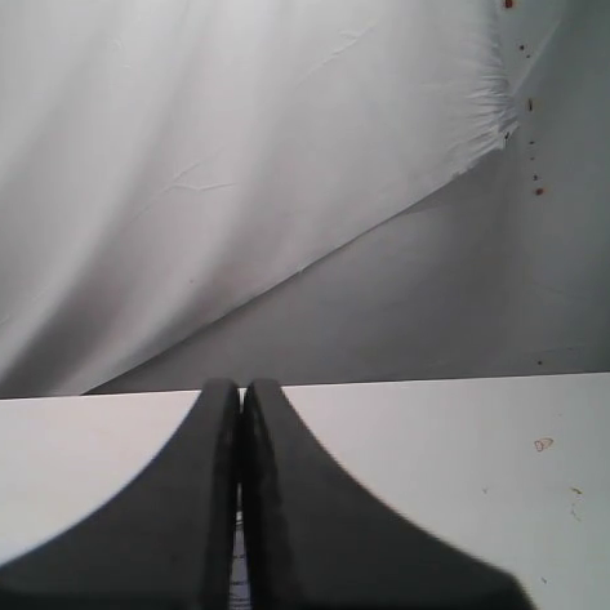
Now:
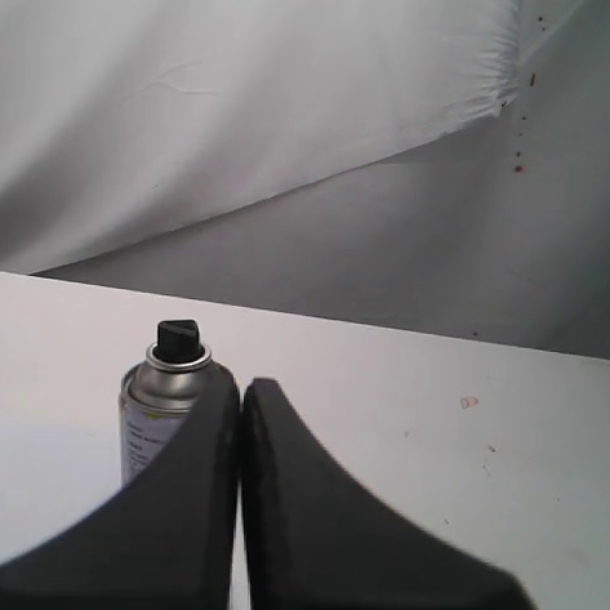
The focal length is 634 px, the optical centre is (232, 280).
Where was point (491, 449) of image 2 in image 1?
[576, 491]
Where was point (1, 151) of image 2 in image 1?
[43, 280]
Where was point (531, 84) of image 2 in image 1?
[530, 109]
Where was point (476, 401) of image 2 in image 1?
[550, 442]
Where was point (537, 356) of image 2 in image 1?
[604, 380]
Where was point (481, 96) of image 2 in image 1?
[483, 132]
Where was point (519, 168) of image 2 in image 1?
[539, 191]
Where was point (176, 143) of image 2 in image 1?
[201, 238]
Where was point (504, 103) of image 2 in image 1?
[507, 135]
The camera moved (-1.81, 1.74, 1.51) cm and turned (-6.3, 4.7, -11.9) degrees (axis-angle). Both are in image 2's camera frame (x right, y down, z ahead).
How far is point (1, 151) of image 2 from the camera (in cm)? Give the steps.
Match in image 1: (43, 280)
Lens distortion: small
Corrected for the turn = (43, 280) rotated by (6.3, -4.7, 11.9) degrees = (-5, 163)
Shift in y = 163 - 151 = 12 px
Pixels from centre = 163 - 280 = -117 px
Depth = (focal length * move down - pixels from centre * move ahead) / shift = (634 * 1.74 - (-117) * 1.51) / 12 = (1103.16 - (-176.67)) / 12 = 1279.83 / 12 = 106.7 cm
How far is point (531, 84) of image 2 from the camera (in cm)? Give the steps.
Match in image 1: (530, 109)
Lens distortion: small
Corrected for the turn = (530, 109) rotated by (6.3, -4.7, 11.9) degrees = (512, 101)
Shift in x = 512 - 531 = -19 px
Pixels from centre = 512 - 232 = 280 px
Depth = (focal length * move right - pixels from centre * move ahead) / shift = (634 * (-1.81) - 280 * 1.51) / (-19) = (-1147.54 - 422.8) / (-19) = -1570.34 / (-19) = 82.6 cm
